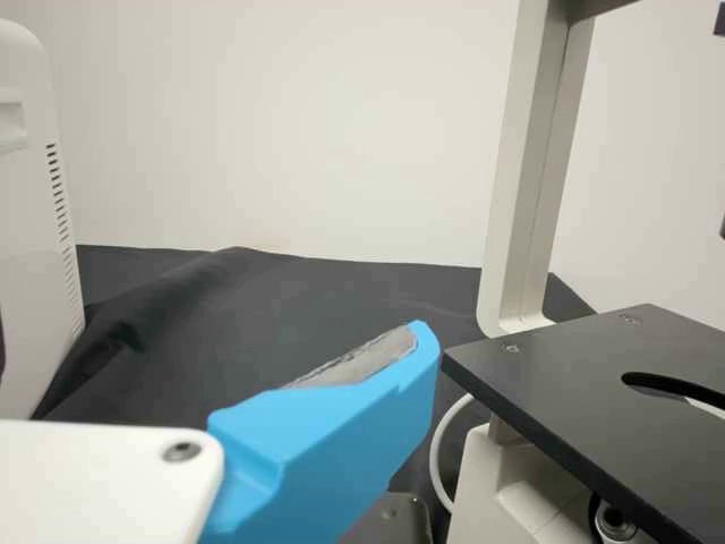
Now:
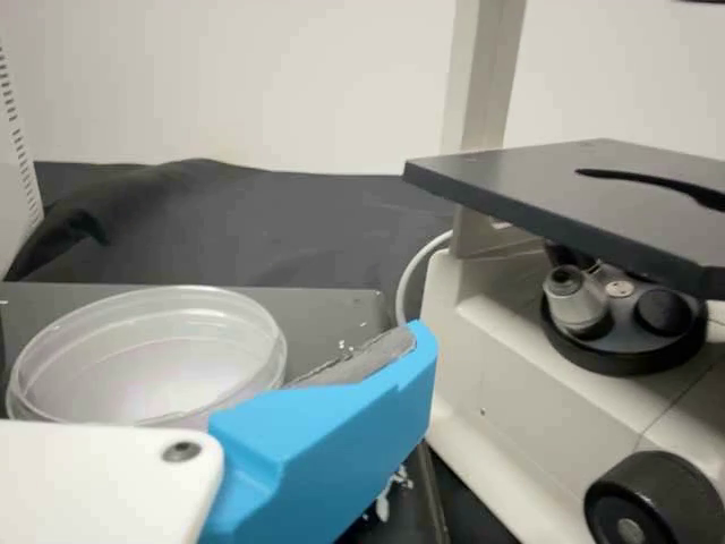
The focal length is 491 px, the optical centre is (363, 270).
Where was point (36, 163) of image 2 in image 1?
[79, 248]
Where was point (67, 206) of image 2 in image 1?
[107, 318]
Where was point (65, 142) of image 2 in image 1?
[111, 229]
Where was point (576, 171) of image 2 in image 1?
[623, 378]
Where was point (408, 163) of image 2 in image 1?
[444, 354]
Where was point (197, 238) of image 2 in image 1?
[229, 344]
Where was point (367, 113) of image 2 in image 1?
[399, 205]
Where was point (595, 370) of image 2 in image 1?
out of view
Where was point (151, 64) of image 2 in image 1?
[195, 160]
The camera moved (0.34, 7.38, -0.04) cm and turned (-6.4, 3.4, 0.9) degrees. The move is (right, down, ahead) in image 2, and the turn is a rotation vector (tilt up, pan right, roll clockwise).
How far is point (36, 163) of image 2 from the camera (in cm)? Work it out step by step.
Same point in image 1: (79, 248)
Lens distortion: small
Without the rotation = (79, 248) rotated by (6.4, -3.4, -0.9) degrees = (34, 196)
Disparity in y = 196 - 163 = 33 px
Pixels from centre = 196 - 270 = -74 px
Depth = (focal length * move down - pixels from centre * move ahead) / disparity = (491 * 7.38 - (-74) * (-0.04)) / 33 = (3623.58 - 2.96) / 33 = 3620.62 / 33 = 109.7 cm
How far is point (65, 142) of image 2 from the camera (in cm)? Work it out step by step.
Same point in image 1: (111, 229)
Lens distortion: small
Without the rotation = (111, 229) rotated by (6.4, -3.4, -0.9) degrees = (68, 175)
Disparity in y = 175 - 142 = 33 px
Pixels from centre = 175 - 270 = -95 px
Depth = (focal length * move down - pixels from centre * move ahead) / disparity = (491 * 7.38 - (-95) * (-0.04)) / 33 = (3623.58 - 3.8) / 33 = 3619.78 / 33 = 109.7 cm
